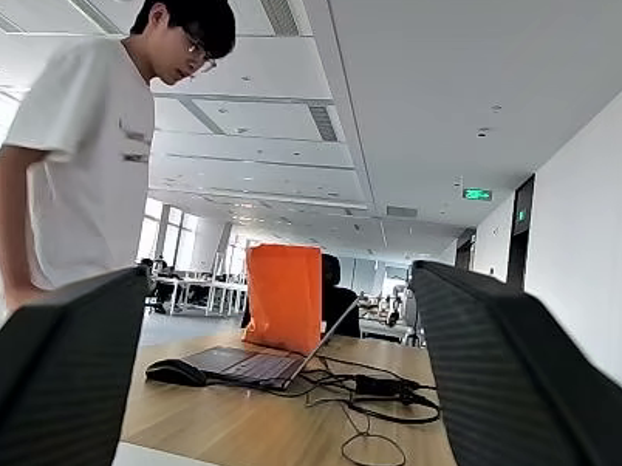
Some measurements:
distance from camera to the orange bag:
1.140m.
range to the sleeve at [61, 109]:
0.930m.
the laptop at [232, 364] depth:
0.854m.
